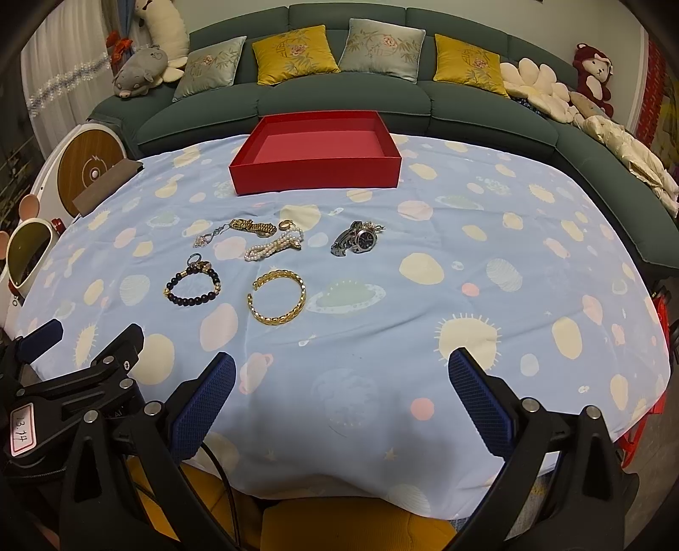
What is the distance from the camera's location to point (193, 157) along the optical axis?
1.511ft

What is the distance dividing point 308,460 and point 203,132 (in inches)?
48.12

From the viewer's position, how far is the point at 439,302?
9.35 inches

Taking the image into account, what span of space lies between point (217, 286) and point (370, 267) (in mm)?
161

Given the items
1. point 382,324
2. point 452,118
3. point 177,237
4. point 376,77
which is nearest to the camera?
point 382,324

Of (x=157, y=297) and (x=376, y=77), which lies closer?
(x=157, y=297)

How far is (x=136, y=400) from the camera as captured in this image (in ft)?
0.25

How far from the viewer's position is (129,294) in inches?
9.74

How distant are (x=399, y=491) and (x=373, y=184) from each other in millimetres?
355

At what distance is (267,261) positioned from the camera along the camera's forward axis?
0.902 feet

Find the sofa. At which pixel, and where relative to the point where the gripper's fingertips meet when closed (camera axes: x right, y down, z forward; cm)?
(339,98), offset (-0.1, -72.6, 72.1)

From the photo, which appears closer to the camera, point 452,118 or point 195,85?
point 452,118

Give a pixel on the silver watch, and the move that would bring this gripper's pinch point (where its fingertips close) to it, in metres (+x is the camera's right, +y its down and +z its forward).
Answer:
[356, 242], offset (0.017, -0.072, 0.154)

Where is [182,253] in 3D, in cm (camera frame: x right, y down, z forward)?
(-20.0, -2.7, 28.8)

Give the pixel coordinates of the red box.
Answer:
(316, 154)

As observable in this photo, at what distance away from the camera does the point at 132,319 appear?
0.23m

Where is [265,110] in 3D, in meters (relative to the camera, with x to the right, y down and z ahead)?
(-0.300, -0.670, 0.881)

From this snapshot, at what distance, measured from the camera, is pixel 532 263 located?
0.27 metres

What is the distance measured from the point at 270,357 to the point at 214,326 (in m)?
0.07

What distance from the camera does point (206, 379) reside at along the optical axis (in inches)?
3.22
